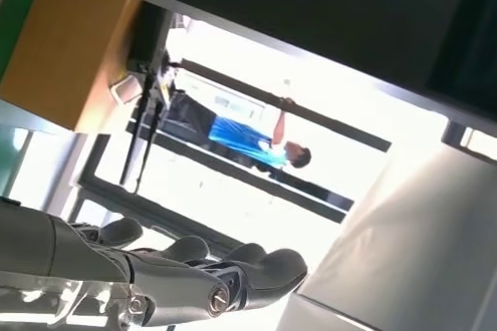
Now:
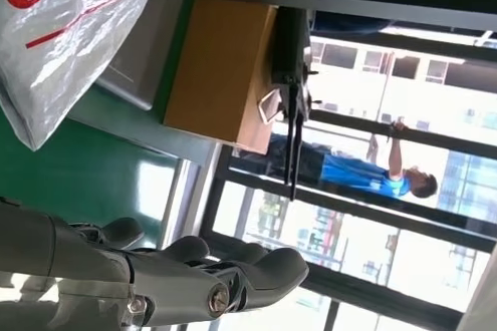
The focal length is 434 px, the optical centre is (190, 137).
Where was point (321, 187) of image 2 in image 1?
[209, 147]
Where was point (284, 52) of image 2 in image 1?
[143, 41]
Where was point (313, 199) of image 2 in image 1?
[201, 158]
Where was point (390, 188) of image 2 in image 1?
[270, 156]
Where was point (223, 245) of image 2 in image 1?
[104, 192]
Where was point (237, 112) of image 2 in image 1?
[80, 98]
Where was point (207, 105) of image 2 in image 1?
[48, 84]
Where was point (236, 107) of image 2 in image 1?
[80, 93]
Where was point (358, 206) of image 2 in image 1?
[240, 170]
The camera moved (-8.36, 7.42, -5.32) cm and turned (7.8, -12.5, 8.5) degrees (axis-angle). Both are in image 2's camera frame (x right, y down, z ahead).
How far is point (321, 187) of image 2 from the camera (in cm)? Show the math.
Same point in image 1: (209, 147)
Lens distortion: small
Corrected for the turn = (209, 147) rotated by (-7.8, 12.5, -8.5) degrees = (313, 198)
Parallax in y = 198 - 187 = 11 px
Pixels from centre = 198 - 137 = 61 px
Depth = (focal length * move down - pixels from centre * move ahead) / parallax = (434 * 7.42 - 61 * (-5.32)) / 11 = (3220.28 - (-324.52)) / 11 = 3544.8 / 11 = 322.3 cm
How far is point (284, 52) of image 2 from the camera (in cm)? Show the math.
Same point in image 1: (143, 41)
Lens distortion: small
Corrected for the turn = (143, 41) rotated by (-7.8, 12.5, -8.5) degrees = (229, 103)
Parallax in x = 229 - 284 = -55 px
Pixels from centre = 229 - 190 = 39 px
Depth = (focal length * move right - pixels from centre * move ahead) / parallax = (434 * (-8.36) - 39 * (-5.32)) / (-55) = (-3628.24 - (-207.48)) / (-55) = -3420.76 / (-55) = 62.2 cm
